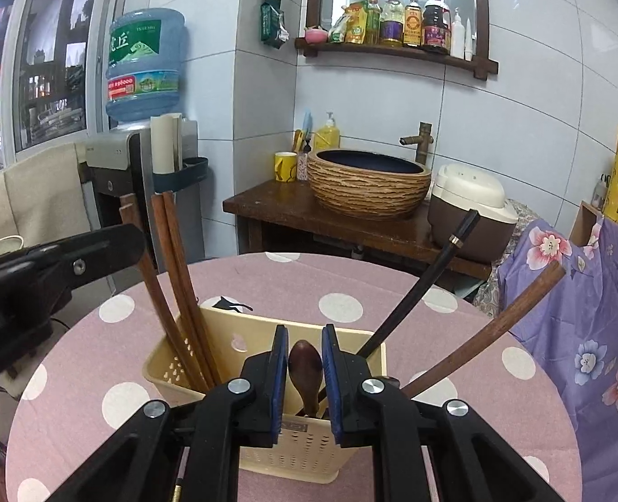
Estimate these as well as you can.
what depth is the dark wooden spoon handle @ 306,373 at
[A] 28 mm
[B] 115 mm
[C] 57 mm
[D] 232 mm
B
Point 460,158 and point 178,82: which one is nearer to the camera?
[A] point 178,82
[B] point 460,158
A
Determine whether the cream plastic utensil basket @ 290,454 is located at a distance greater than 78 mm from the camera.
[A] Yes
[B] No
A
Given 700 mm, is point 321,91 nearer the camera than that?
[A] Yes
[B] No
B
